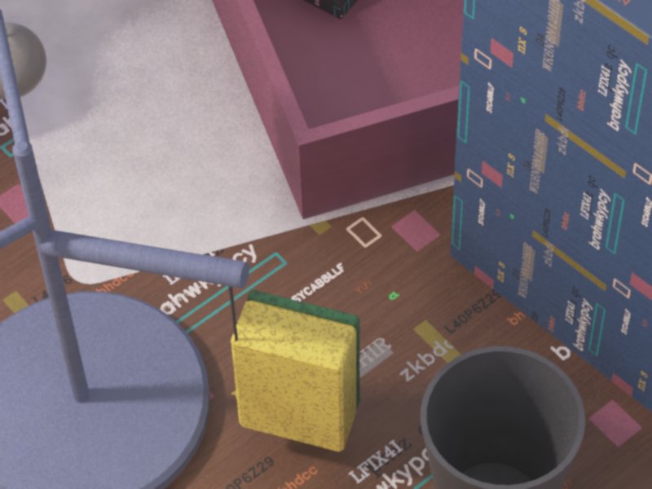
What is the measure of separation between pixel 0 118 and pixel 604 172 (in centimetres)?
42.7

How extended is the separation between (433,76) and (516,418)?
275mm

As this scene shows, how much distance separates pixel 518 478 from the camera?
1145 mm

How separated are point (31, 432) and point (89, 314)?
0.081 metres

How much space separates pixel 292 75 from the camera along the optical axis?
1.306 metres

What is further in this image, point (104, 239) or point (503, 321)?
point (503, 321)

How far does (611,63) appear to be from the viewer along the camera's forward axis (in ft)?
3.206

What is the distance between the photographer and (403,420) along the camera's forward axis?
46.14 inches

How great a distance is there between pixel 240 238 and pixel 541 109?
258 mm

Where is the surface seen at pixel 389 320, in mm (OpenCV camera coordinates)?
(37, 44, 1208)

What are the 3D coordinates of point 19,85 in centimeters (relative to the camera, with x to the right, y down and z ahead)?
(-15.7, -8.1, 106.7)

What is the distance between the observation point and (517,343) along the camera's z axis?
3.931 ft

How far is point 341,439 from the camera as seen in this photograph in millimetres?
1120

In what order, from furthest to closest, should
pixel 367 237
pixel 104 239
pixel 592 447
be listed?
1. pixel 367 237
2. pixel 592 447
3. pixel 104 239

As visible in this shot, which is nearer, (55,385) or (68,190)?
(55,385)

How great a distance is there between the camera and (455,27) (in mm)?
1325

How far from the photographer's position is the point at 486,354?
42.36 inches
